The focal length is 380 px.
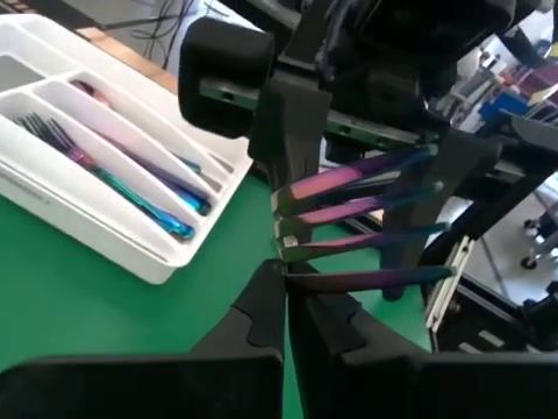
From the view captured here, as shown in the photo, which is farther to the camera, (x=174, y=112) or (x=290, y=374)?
(x=174, y=112)

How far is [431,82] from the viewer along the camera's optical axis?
0.18 meters

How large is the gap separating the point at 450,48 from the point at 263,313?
0.511 feet

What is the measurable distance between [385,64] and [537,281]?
3.49 metres

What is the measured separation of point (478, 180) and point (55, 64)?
0.54 meters

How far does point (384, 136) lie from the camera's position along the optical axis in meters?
0.19

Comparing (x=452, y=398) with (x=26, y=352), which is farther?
(x=26, y=352)

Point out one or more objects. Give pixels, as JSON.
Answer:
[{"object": "tines", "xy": [345, 211]}]

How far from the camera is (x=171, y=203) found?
16.65 inches

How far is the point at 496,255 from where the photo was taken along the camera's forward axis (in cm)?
299.8

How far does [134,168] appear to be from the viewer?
41.7cm

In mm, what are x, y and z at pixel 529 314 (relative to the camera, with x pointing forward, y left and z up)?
(648, -416, -176)

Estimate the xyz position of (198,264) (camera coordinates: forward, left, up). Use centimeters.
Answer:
(40.4, 8.8, -6.0)

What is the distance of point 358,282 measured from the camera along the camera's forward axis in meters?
0.09

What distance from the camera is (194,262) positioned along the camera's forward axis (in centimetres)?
40.5

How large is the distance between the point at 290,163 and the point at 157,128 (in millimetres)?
406

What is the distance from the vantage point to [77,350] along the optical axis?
0.28 meters

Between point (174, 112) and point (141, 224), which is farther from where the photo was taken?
point (174, 112)
